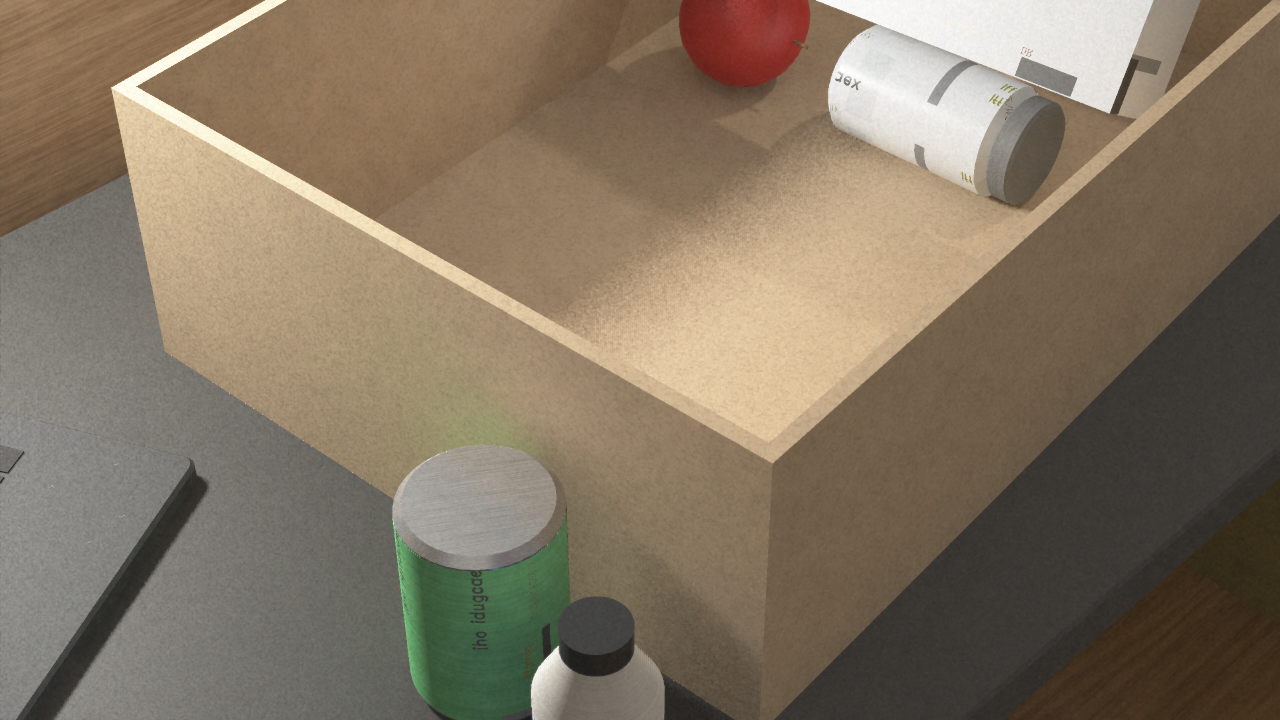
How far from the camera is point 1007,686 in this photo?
986mm

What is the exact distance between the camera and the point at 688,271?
47.14 inches

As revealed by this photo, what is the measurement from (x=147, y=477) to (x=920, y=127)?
0.470m

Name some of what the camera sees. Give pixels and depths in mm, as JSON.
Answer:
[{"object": "can", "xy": [481, 577], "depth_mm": 897}]

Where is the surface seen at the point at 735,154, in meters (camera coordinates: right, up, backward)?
(0.056, 0.121, -1.277)

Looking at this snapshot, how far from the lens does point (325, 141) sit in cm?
116.9

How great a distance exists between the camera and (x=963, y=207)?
123.9 cm

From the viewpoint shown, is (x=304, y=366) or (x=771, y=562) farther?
(x=304, y=366)

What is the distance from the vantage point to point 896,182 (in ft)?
4.122

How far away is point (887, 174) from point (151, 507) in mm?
471

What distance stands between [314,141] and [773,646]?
16.00 inches

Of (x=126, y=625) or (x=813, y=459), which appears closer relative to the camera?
(x=813, y=459)

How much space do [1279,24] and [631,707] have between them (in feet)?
1.670

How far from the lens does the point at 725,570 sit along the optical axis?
0.911m

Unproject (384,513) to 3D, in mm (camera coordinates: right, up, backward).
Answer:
(-126, -75, -1065)

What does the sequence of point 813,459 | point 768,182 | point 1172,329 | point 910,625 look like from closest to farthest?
point 813,459 → point 910,625 → point 1172,329 → point 768,182

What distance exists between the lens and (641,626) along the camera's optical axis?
3.215 feet

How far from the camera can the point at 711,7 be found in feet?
4.190
